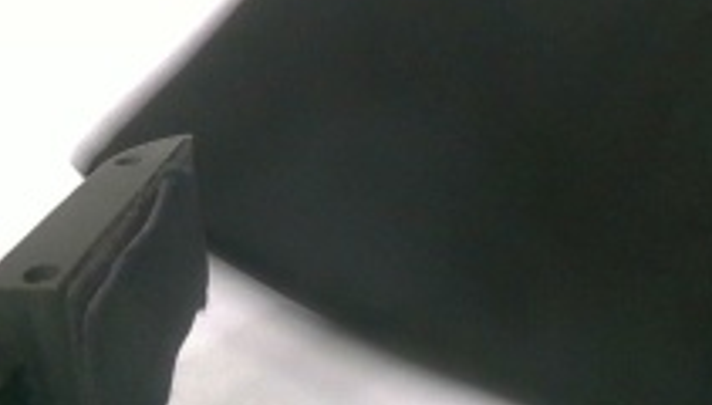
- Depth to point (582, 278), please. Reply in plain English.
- That's 14.8 cm.
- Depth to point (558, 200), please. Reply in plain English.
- That's 16.0 cm.
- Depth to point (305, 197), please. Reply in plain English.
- That's 15.1 cm.
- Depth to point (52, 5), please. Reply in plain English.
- That's 17.1 cm.
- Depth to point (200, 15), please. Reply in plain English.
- That's 17.3 cm.
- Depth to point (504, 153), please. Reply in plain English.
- That's 16.4 cm.
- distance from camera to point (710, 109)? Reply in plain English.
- 17.4 cm, roughly.
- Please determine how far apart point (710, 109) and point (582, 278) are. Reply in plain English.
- I get 6.2 cm.
